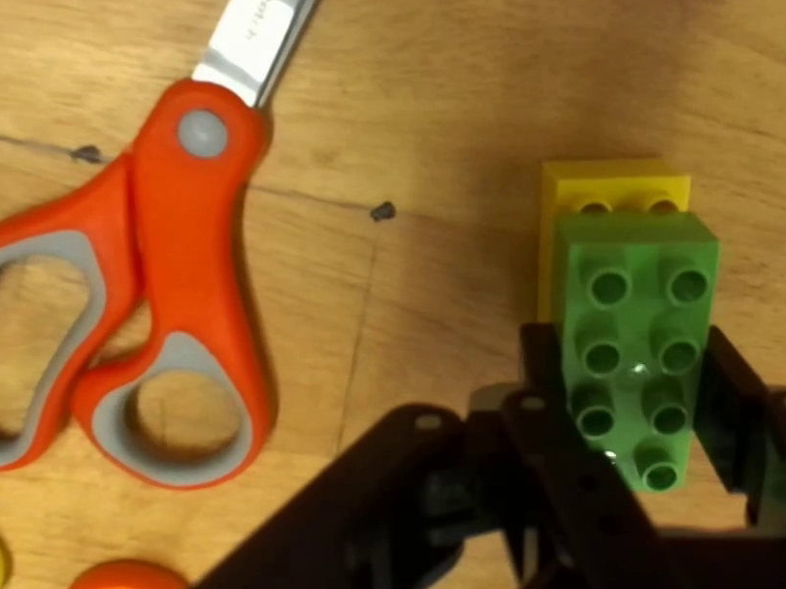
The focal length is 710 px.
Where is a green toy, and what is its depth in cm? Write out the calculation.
Pixel: (632, 312)
Opposite edges: (561, 345), (702, 353)
Apparent size = √((702 − 561)² + (353 − 345)²) = 141 px
Physical size ≈ 3.0 cm
Depth = focal length × physical size ÷ apparent size = 710 × 3.0 ÷ 141 = 15.1 cm
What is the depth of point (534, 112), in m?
0.175
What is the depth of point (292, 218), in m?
0.178
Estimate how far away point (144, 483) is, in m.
0.202
